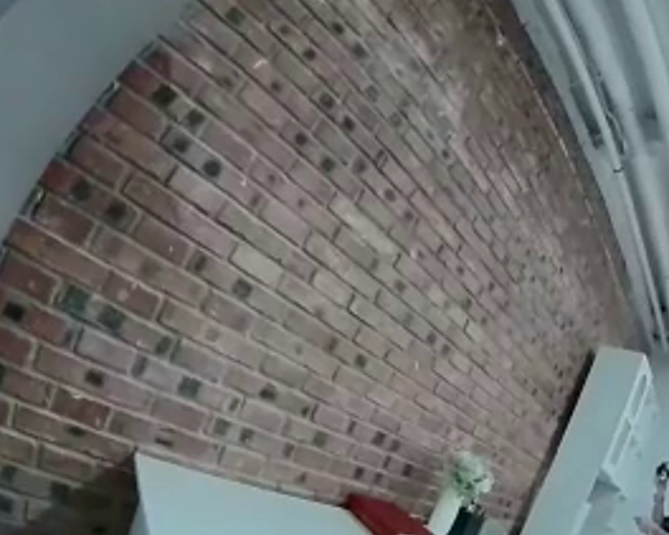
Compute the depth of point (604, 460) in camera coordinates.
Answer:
Roughly 1.30 m from the viewpoint.
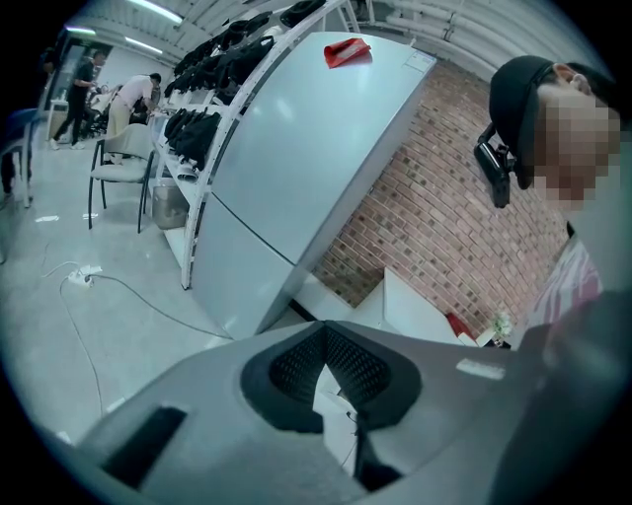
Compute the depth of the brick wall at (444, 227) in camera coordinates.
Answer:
Roughly 0.76 m from the viewpoint.
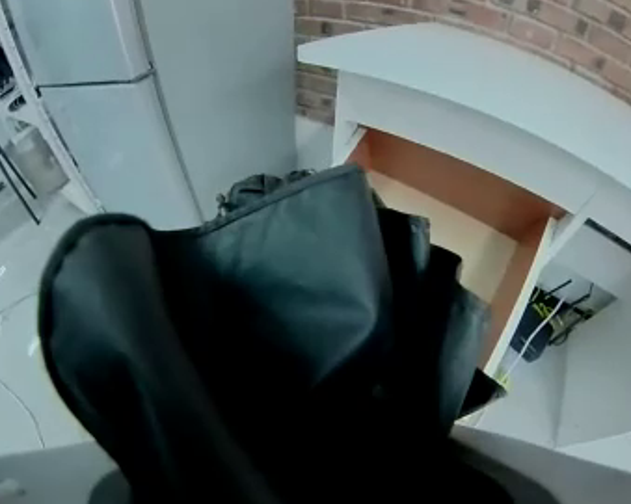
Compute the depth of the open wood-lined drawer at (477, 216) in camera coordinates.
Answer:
Roughly 0.41 m from the viewpoint.
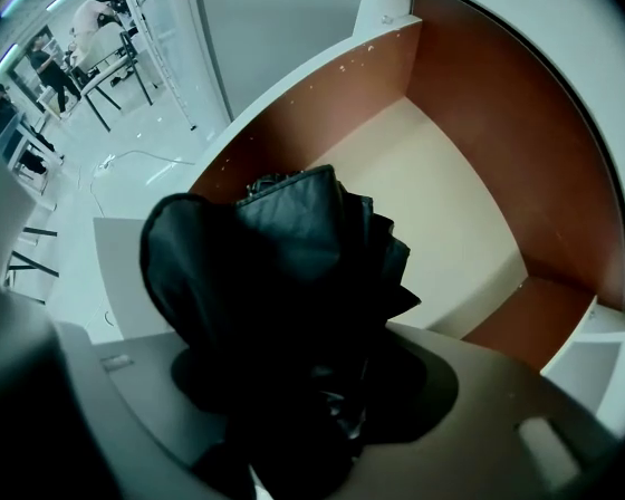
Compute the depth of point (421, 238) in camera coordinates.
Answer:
Roughly 0.17 m from the viewpoint.
